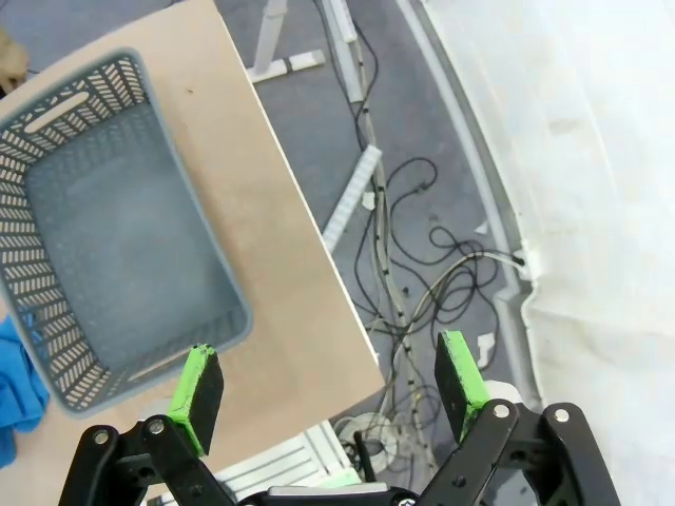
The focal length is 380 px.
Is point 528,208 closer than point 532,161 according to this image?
No

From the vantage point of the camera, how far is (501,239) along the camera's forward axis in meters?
1.59

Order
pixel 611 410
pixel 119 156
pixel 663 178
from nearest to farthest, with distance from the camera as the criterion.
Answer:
1. pixel 119 156
2. pixel 663 178
3. pixel 611 410

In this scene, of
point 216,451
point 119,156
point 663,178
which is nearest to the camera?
point 119,156

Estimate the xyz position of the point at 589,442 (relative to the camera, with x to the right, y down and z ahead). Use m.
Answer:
(0.063, 0.045, 0.074)

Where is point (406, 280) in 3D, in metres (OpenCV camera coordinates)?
(0.270, 0.066, 1.485)

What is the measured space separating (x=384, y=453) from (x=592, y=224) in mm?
1199

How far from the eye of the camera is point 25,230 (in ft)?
1.10

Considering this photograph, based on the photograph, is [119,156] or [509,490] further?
[509,490]

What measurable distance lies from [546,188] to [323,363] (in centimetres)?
121.5

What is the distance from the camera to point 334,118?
4.493 ft

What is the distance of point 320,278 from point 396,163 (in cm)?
109.0

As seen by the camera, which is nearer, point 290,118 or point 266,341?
point 266,341

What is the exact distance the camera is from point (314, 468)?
2.080 feet

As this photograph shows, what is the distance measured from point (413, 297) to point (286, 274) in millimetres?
1111

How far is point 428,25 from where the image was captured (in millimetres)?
1400

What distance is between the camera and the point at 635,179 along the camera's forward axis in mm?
884

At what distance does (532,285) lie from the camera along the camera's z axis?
5.358 feet

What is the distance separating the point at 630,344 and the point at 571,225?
0.50 meters

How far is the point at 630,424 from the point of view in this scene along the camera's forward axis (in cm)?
114.6

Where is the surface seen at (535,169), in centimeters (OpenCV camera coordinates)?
(75.3, -36.2, 129.6)

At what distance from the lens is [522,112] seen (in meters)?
1.21

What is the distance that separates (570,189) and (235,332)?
129.0cm
